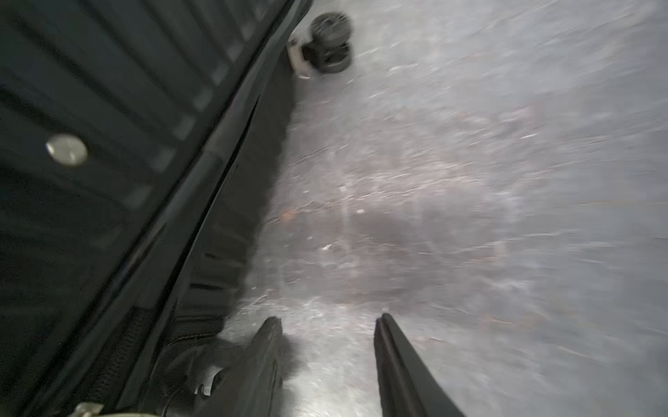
How far ahead of your fingertips is the wheel near (330, 26), counting only the way the gripper faces? In cm, please. -> 28.9 cm.
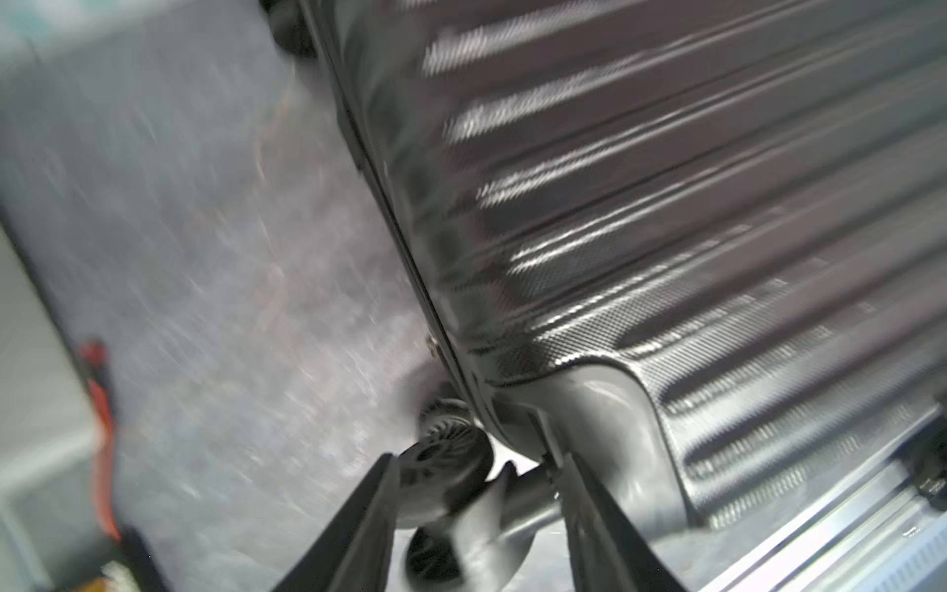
How far ahead of your fingertips is the small black spoked wheel near (445, 492), counting only the way the gripper faces? In cm, please. -> 1.0 cm.
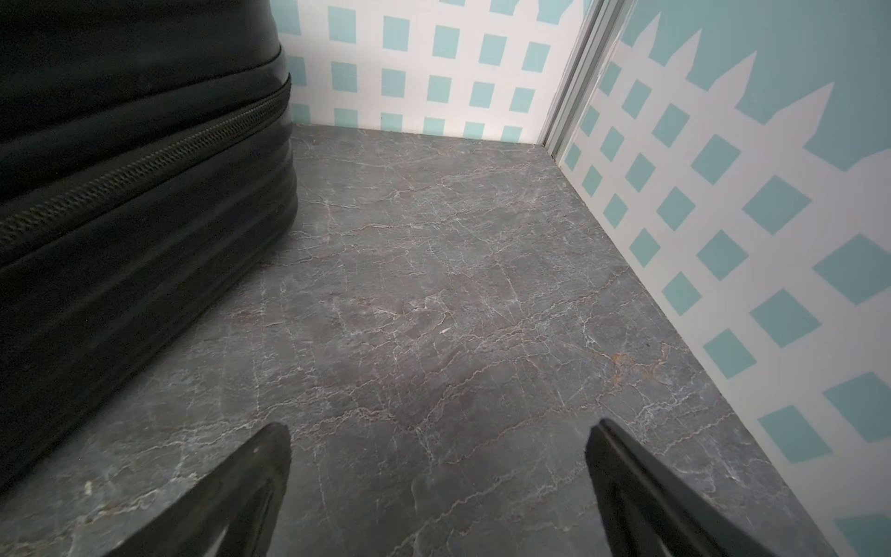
How far ahead of your fingertips is the zipper, counting only the way the gripper faces? In cm, please. -> 7.4 cm.
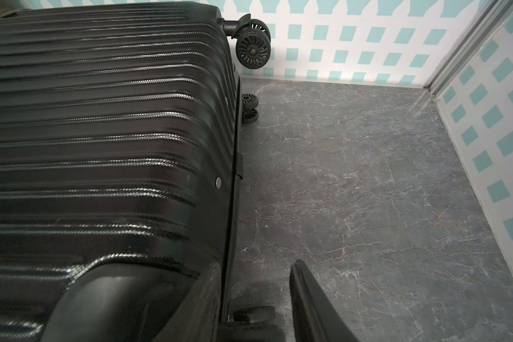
How far ahead of your fingertips is the wheel near (249, 98), counting only the way the gripper faces? In cm, please. -> 41.1 cm.
